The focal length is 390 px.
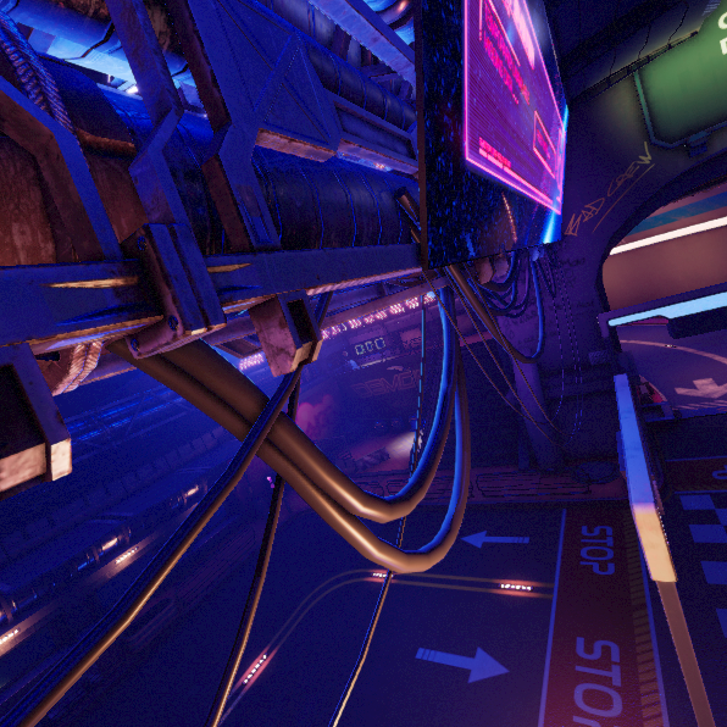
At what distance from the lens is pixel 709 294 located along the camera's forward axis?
14156mm

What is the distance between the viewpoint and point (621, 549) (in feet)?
44.8

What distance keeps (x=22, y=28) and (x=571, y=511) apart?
19.7m

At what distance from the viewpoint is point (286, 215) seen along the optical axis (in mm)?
2679

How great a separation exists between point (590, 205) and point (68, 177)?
20.2 metres

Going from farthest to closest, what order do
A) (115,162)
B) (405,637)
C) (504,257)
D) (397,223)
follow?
(405,637)
(504,257)
(397,223)
(115,162)

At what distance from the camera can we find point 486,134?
4.23m

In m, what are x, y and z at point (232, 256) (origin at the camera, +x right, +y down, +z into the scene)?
(-0.51, -0.42, 1.54)

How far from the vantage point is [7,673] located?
17.2 meters

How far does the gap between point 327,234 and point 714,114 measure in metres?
18.7

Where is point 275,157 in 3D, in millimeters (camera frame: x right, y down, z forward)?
(-617, -1445, 2727)

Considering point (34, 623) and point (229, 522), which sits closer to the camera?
point (34, 623)

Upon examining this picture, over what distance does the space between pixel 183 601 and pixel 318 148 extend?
75.9 feet

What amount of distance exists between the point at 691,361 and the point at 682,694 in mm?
25099

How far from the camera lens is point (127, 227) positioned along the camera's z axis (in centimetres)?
174

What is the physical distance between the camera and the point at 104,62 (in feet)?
11.3

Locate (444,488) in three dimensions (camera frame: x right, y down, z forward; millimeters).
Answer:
(4545, 6937, 21759)

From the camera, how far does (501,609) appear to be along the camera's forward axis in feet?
42.9

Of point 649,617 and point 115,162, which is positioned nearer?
point 115,162

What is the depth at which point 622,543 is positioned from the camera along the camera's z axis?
1388 cm

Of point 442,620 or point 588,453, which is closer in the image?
point 442,620

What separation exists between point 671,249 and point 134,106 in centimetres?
4747

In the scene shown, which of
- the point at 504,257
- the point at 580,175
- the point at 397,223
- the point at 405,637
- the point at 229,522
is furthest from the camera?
the point at 229,522
